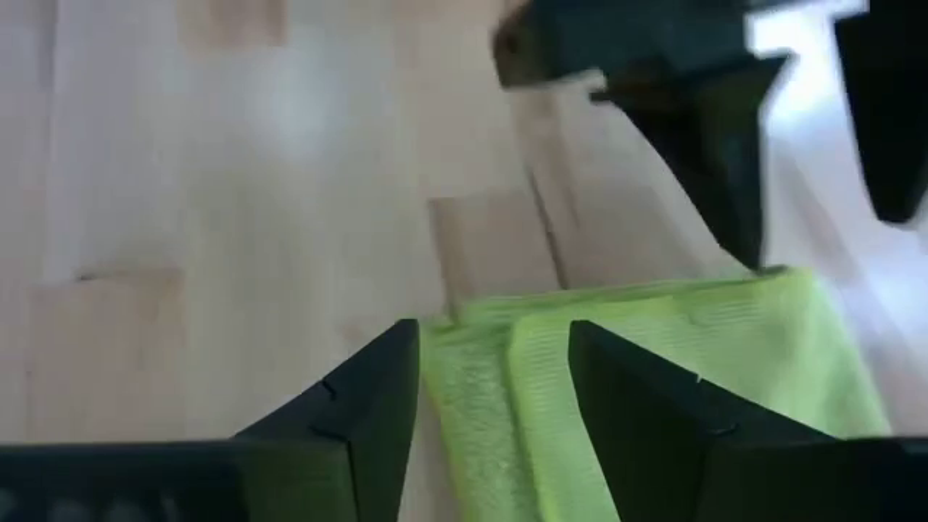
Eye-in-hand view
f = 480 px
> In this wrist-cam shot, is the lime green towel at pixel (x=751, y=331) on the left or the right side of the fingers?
Should be right.
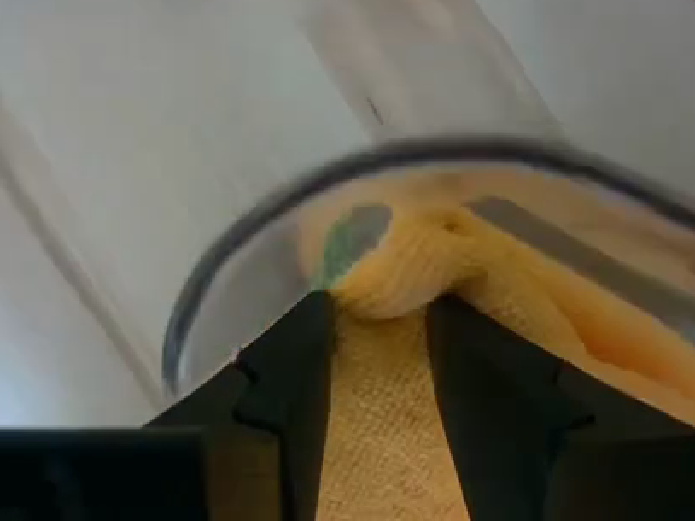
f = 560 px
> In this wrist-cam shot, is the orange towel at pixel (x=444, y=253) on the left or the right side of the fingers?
Should be right.
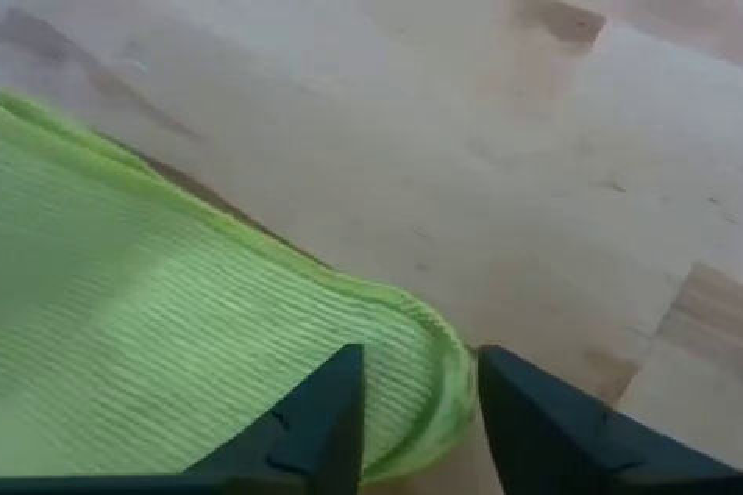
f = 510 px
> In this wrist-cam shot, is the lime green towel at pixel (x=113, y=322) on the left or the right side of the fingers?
Should be left.
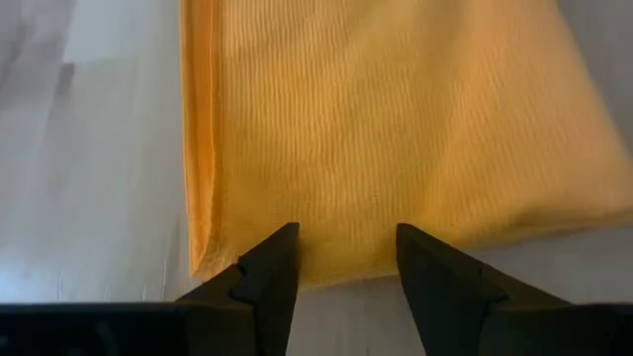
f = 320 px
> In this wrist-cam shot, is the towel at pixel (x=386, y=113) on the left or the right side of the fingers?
Should be right.
